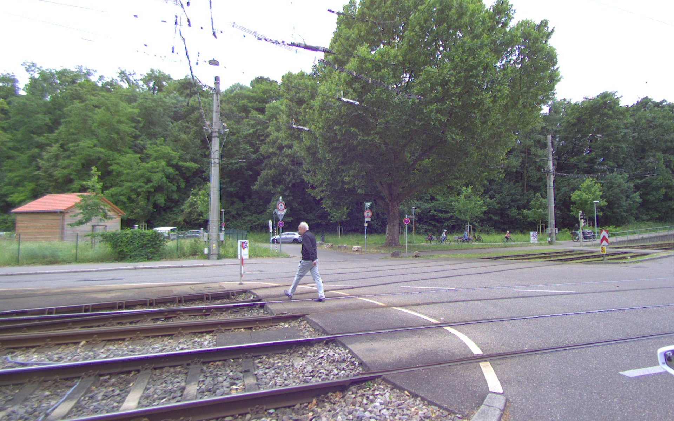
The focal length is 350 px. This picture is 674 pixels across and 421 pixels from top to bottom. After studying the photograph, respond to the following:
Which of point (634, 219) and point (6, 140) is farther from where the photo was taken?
point (6, 140)

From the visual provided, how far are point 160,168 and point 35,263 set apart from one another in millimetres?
34814

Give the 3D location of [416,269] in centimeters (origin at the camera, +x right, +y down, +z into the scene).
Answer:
(293, 208, 1319)

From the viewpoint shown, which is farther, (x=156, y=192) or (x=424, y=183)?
(x=156, y=192)

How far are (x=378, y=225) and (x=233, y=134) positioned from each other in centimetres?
2462

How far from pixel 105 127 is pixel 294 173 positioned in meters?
30.4

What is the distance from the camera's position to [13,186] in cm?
5261

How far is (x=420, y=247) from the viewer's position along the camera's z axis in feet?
93.1

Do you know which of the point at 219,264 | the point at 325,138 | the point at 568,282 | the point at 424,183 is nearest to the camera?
the point at 568,282

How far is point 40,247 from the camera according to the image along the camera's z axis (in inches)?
741

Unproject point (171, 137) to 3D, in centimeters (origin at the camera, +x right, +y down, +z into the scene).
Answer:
(-2927, -1269, 6023)

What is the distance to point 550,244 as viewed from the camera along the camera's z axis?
3025cm

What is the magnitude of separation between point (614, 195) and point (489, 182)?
14.7 metres

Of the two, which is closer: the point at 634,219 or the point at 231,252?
the point at 231,252

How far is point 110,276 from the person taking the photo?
11.4 metres

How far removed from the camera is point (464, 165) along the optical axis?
95.0ft

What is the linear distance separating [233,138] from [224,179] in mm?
6016

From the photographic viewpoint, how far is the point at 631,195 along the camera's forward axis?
43645mm

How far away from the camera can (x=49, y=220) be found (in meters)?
30.1

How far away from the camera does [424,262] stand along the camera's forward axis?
1662cm

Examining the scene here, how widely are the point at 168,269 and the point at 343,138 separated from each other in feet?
45.8

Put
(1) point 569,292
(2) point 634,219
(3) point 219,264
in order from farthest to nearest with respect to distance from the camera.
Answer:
(2) point 634,219
(3) point 219,264
(1) point 569,292

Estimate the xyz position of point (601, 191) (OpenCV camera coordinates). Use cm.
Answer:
(3363, -262, 4442)
